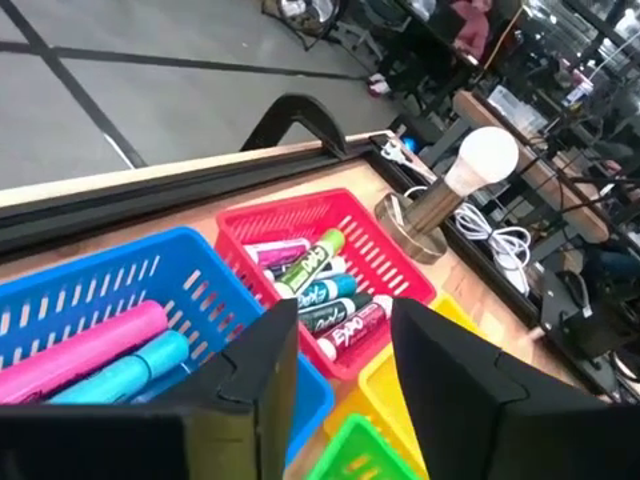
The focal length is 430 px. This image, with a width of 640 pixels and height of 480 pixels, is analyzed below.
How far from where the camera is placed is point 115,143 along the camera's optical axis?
163.5 cm

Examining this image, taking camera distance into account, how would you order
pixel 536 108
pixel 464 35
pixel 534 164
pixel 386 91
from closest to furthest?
pixel 534 164 → pixel 536 108 → pixel 464 35 → pixel 386 91

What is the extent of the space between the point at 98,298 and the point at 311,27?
14.664 feet

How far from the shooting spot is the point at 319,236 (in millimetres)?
359

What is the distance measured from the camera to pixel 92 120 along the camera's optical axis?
1.64m

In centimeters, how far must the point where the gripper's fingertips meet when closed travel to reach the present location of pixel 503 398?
5.3

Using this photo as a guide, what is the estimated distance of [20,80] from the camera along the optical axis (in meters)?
1.55

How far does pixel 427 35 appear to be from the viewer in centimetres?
409.0

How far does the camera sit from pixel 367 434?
19.8cm

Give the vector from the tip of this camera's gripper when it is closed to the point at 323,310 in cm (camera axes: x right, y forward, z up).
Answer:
(-0.5, 19.1, -2.9)

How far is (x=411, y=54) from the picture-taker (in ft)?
13.84

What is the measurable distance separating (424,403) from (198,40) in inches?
120.59

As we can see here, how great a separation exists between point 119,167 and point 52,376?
5.091 ft

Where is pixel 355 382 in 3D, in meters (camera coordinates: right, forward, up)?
(0.018, 0.219, -0.072)

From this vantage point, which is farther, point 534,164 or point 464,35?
point 464,35

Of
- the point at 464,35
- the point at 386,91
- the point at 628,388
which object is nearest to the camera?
the point at 628,388

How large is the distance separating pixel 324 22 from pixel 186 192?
171.24 inches

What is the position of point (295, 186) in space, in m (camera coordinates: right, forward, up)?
(-0.025, 0.425, 0.053)

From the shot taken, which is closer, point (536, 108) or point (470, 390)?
point (470, 390)

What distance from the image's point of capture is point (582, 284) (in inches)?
25.28

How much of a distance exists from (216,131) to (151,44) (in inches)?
27.28

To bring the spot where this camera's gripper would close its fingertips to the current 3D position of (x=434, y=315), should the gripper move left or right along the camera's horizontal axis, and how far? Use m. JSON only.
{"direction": "right", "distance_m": 0.017}

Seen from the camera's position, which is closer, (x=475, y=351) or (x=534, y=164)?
(x=475, y=351)

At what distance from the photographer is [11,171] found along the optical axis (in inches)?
50.01

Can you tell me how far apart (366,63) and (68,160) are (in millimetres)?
3959

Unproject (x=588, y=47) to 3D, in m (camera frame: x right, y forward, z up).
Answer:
(2.277, 3.701, 1.635)

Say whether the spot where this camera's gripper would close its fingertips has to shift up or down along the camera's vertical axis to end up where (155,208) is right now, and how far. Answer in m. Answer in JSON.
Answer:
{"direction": "up", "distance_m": 0.040}
